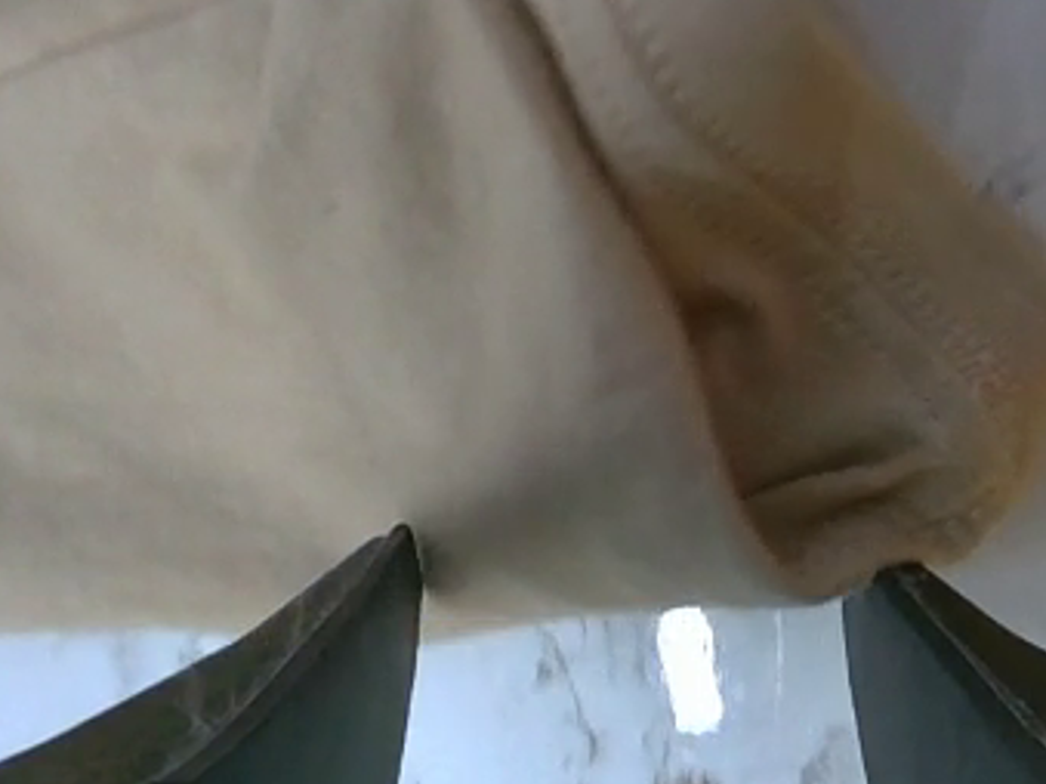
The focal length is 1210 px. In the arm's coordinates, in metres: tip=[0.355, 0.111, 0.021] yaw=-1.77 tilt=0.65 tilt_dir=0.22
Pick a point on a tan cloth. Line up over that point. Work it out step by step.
Tan cloth: pixel (269, 106)
Spot straight below the gripper: (629, 569)
Gap right in the image: about -0.044 m
Gap up in the image: about 0.055 m
Image right, in the arm's axes = (cos(yaw), sin(yaw)) = (cos(-1.77), sin(-1.77)) = (-0.198, -0.980)
Image up, in the arm's axes = (-sin(yaw), cos(yaw)) = (0.980, -0.198)
Move = gap right * image right + gap up * image up = -0.044 * (-0.198, -0.980) + 0.055 * (0.980, -0.198) = (0.063, 0.032) m
Goal = tip + move = (0.355, 0.111) + (0.063, 0.032) = (0.418, 0.143) m
Distance to move = sqrt(0.063^2 + 0.032^2) = 0.071 m
Lined up to begin with (within 0.02 m)? 0.071 >= 0.02, so no
